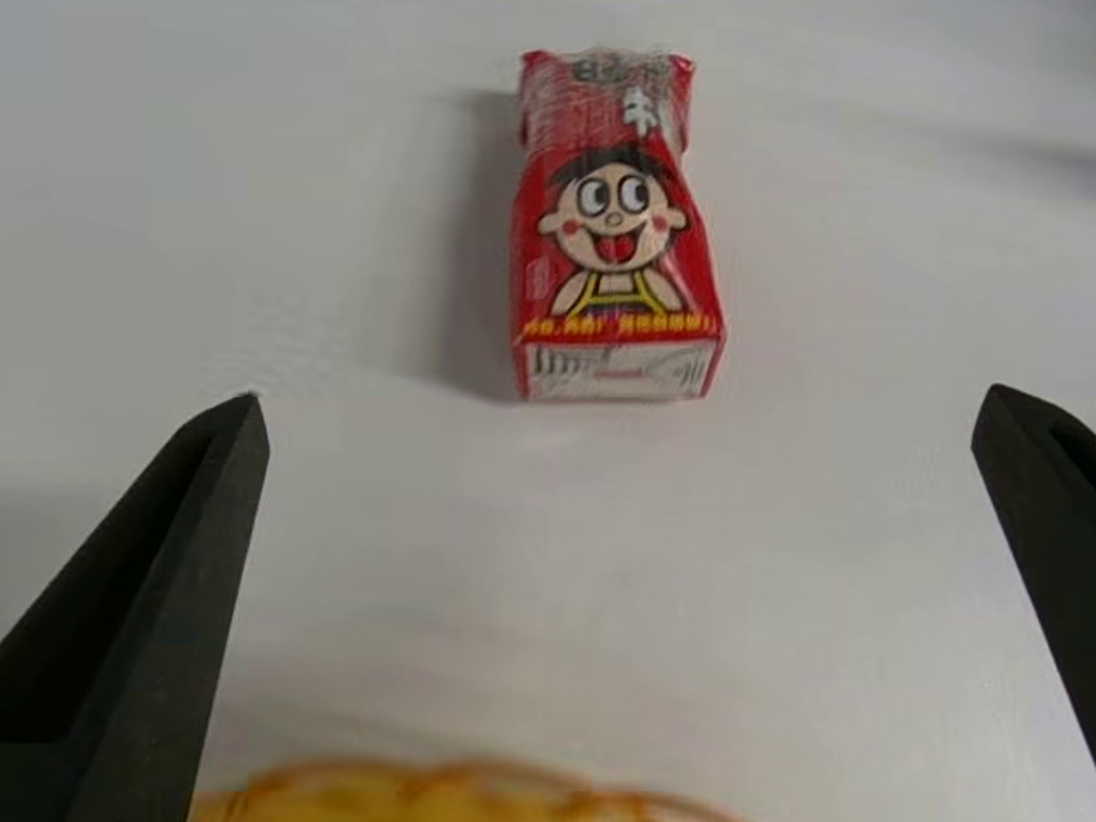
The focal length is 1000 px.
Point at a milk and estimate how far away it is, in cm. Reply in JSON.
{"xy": [616, 228], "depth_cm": 22.9}
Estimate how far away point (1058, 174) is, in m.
0.28
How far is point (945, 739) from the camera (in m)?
0.25
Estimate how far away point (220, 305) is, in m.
0.27
